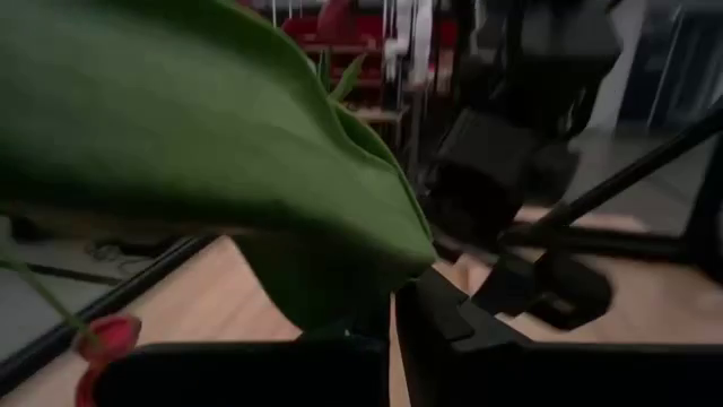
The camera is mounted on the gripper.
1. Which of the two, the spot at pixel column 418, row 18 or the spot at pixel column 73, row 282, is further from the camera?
the spot at pixel column 418, row 18
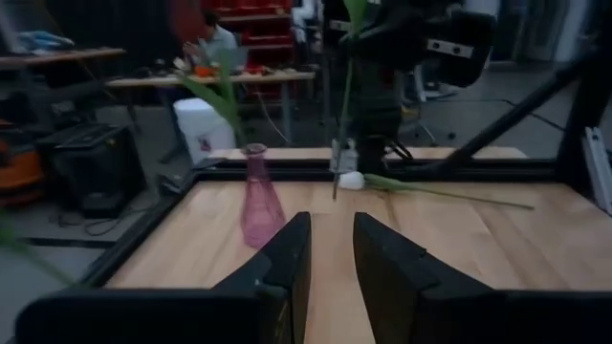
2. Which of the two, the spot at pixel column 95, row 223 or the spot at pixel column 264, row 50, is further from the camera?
the spot at pixel column 264, row 50
